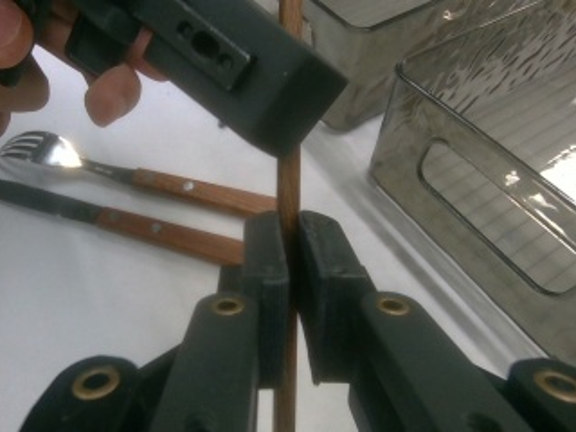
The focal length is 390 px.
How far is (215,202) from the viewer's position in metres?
0.22

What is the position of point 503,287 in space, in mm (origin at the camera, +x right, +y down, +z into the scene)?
(102, 34, 196)

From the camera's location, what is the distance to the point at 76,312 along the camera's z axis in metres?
0.19

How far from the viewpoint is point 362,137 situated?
0.27m

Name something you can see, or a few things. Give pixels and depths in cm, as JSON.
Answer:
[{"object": "wooden chopstick", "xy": [288, 204], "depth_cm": 8.7}, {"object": "fork", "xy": [132, 177], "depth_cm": 23.1}, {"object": "knife", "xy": [98, 220], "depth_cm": 21.4}]

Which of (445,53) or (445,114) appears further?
(445,53)

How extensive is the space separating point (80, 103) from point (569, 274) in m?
0.32

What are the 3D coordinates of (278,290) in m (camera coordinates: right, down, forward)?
(-0.002, 0.013, 0.068)

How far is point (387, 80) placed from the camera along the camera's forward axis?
0.822ft

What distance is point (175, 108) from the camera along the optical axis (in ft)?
0.91

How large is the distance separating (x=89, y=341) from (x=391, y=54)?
0.23m

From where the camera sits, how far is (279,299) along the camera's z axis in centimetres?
6.9

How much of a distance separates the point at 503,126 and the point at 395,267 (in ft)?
0.45

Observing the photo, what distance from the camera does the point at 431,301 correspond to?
207 mm

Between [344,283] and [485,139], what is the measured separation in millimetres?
123

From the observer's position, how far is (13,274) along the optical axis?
0.658 ft

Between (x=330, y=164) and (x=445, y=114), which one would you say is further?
(x=330, y=164)

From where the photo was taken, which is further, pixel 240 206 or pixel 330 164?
pixel 330 164
